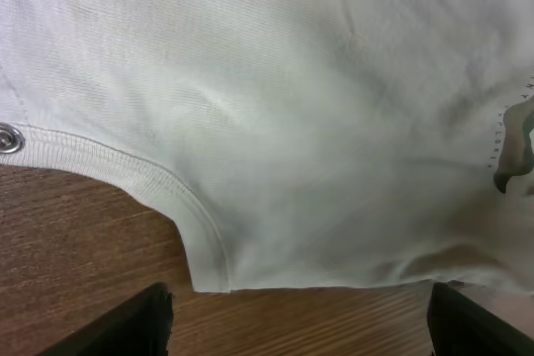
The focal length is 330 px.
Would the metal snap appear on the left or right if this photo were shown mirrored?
right

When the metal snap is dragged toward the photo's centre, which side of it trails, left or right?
left

